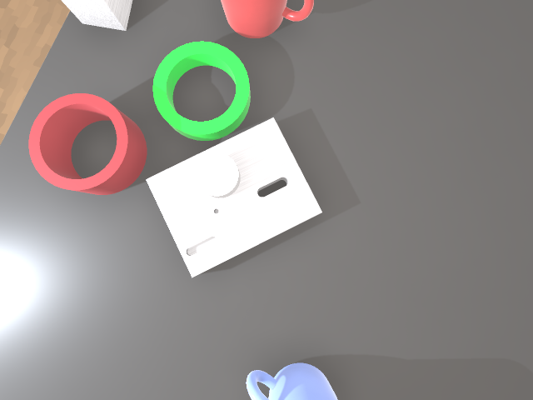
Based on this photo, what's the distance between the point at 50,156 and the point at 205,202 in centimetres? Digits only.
16
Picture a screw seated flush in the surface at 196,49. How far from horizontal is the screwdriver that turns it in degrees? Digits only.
89
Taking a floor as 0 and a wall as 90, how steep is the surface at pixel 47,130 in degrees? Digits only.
89
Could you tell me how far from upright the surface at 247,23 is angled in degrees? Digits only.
5
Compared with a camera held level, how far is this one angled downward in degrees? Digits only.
85
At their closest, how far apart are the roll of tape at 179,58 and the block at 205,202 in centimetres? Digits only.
1
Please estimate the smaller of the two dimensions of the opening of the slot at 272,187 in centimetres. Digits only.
1
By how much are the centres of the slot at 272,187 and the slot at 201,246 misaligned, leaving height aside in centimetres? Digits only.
10
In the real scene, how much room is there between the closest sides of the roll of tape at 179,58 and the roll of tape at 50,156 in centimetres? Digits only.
3
